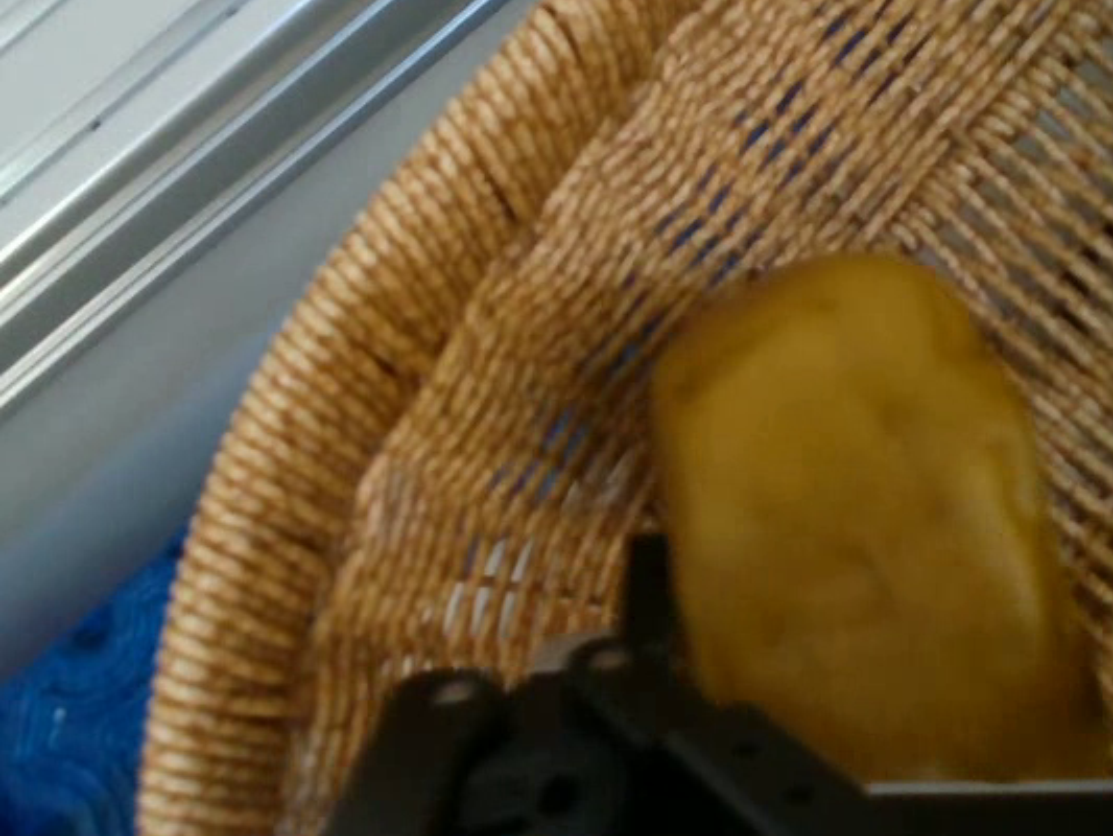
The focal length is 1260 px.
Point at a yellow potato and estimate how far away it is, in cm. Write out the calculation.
Position in the image: (867, 513)
Endpoints: (673, 586), (1045, 497)
Size in pixels = √((1045 − 673)² + (586 − 497)²) = 382 px
Real size ≈ 4.9 cm
Depth = focal length × real size ÷ size in pixels = 1260 × 4.9 ÷ 382 = 16.2 cm
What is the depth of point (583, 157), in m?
0.18
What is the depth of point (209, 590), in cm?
15.9
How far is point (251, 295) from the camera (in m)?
0.33
